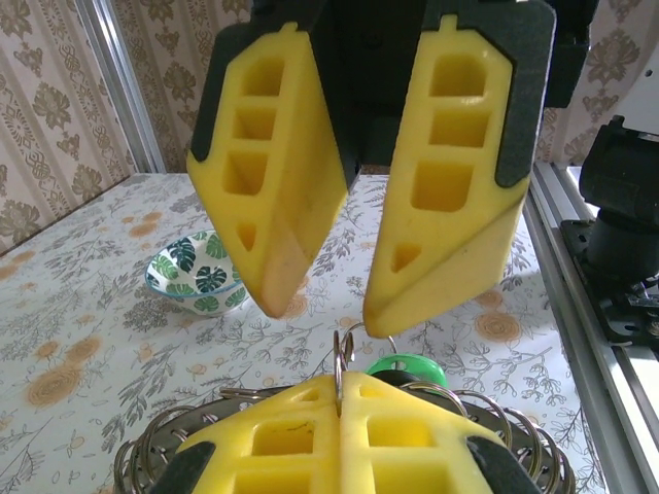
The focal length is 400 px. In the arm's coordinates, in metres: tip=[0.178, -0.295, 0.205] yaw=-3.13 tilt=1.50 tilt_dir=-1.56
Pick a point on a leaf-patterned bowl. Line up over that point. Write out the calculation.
Leaf-patterned bowl: at (196, 273)
Where the gripper would land: below the picture
Gap right in the picture ≈ -0.173 m
Gap up in the picture ≈ 0.309 m
Picture right, in the arm's axes = (cos(yaw), sin(yaw)) = (cos(-3.13), sin(-3.13)) = (-1.000, -0.012)
Picture up, in the arm's axes = (-sin(yaw), cos(yaw)) = (0.012, -1.000)
Move = gap right × picture right + gap up × picture up = -0.173 × (-1.000, -0.012) + 0.309 × (0.012, -1.000) = (0.177, -0.307) m
New position = tip + move = (0.178, -0.295) + (0.177, -0.307) = (0.355, -0.602) m
Distance to move = √(0.177² + (-0.307)²) = 0.354 m
Lined up before moving (within 0.02 m)? 0.354 ≥ 0.02, so no
